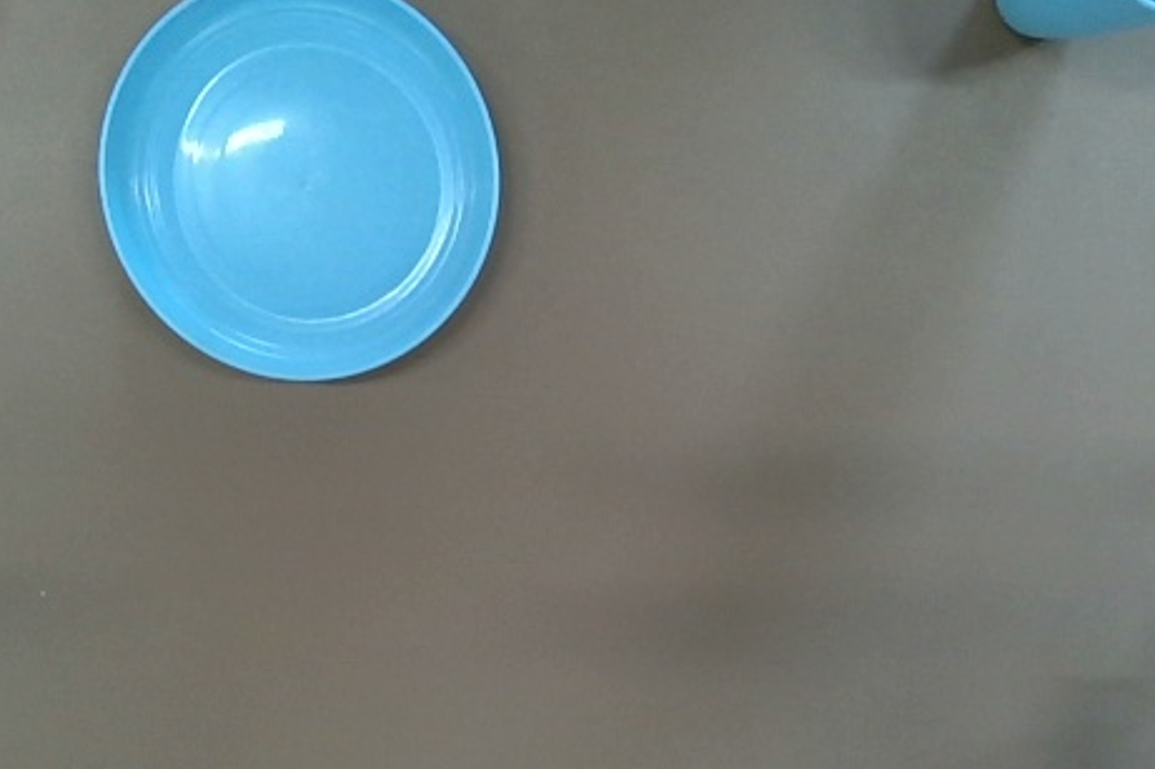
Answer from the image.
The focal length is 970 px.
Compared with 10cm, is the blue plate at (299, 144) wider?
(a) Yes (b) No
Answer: (a)
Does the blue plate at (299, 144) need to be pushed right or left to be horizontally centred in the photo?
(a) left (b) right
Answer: (b)
